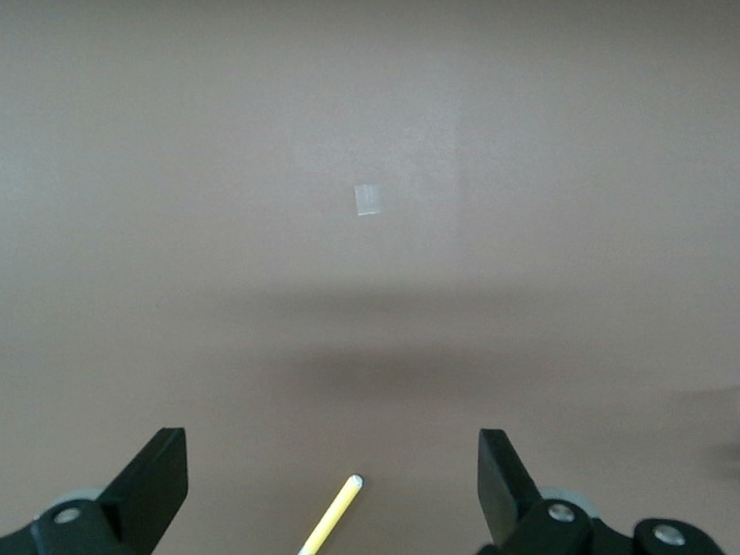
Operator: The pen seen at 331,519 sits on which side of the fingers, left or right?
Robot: left
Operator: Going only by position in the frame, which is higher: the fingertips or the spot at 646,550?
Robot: the fingertips
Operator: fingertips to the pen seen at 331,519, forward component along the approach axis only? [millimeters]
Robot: about 339 millimeters
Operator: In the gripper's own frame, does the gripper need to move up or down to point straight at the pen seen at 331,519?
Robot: down
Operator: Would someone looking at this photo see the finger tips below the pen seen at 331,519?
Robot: no
